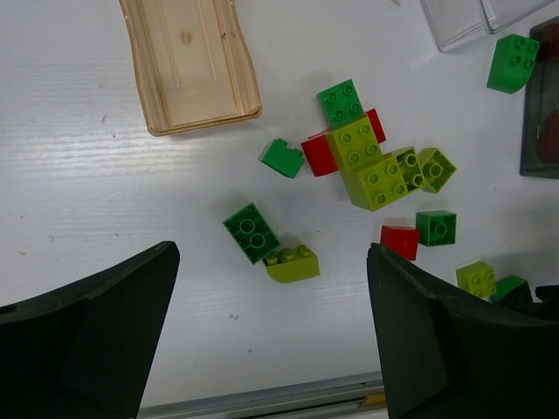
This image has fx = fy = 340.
Q: Working up from the photo's lower edge, would the green lego at pixel (515, 54) be met later than the yellow-green lego at pixel (288, 266)?
1: yes
2: no
A: 1
Q: Would someone who claims the green lego at pixel (515, 54) lies left of the image centre be mistaken?
1: no
2: yes
A: 2
Q: If the image is cropped to the columns between its right edge and the green lego at pixel (515, 54)'s center, is the yellow-green lego at pixel (288, 266)'s center inside the crop?
1: yes
2: no
A: 2
